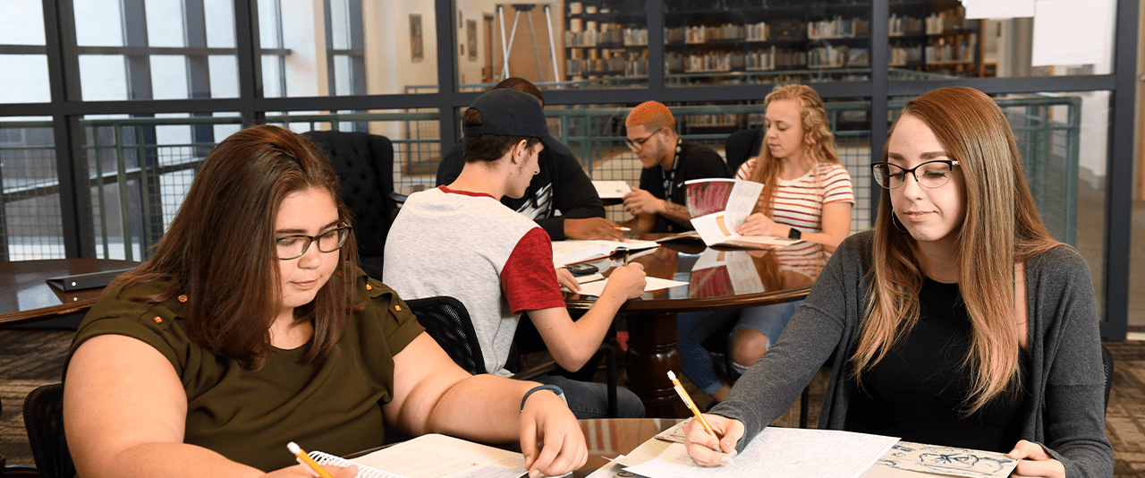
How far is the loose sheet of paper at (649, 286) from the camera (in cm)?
221.5
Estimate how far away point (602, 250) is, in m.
2.60
